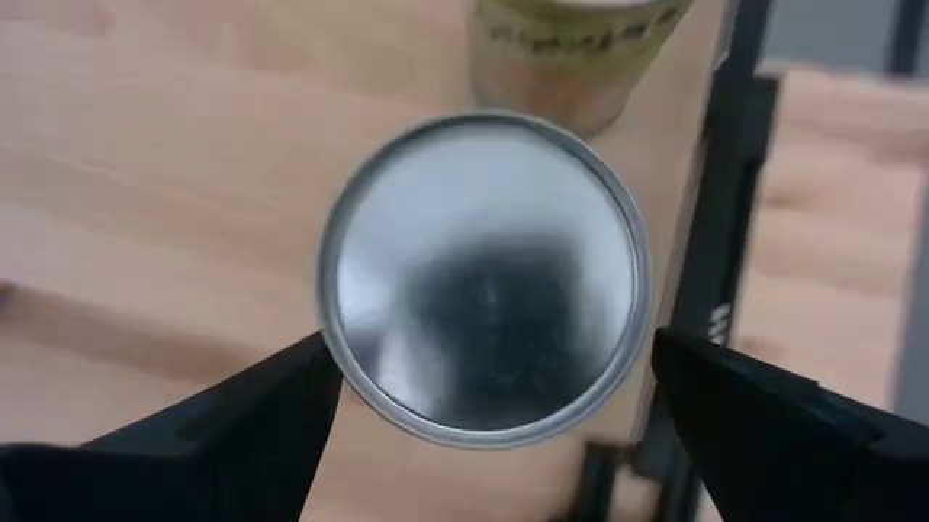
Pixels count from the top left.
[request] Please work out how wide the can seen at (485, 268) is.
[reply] The real width of the can seen at (485, 268) is roughly 6.7 centimeters.
